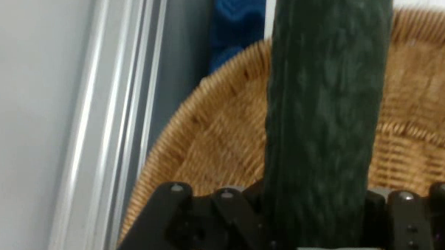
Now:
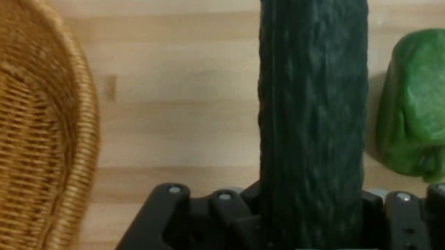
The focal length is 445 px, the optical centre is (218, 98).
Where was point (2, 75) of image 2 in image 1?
[415, 143]
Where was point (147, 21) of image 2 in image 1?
out of view
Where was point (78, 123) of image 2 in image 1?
out of view
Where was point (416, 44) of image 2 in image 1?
out of view
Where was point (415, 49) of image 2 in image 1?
out of view
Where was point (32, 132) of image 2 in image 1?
out of view
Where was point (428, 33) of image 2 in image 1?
out of view
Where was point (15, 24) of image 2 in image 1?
[441, 82]
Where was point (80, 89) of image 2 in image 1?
out of view
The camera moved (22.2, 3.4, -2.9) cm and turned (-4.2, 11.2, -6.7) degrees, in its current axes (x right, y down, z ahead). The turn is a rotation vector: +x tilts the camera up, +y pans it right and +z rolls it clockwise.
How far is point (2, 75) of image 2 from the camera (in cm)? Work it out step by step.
Same point in image 1: (415, 143)
Lens distortion: small
Corrected for the turn = (415, 143) rotated by (4.2, -11.2, 6.7) degrees = (313, 125)
Parallax in x = 313 − 2 = 311 px
Pixels from centre = 313 − 218 = 95 px
Depth = (focal length × move right − pixels from centre × move ahead) / parallax = (445 × 22.2 − 95 × (-2.9)) / 311 = (9879 − (-275.5)) / 311 = 10154.5 / 311 = 32.7 cm
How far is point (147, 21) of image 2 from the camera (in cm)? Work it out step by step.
Same point in image 1: out of view, so can't triangulate
Depth ≈ 34.2 cm
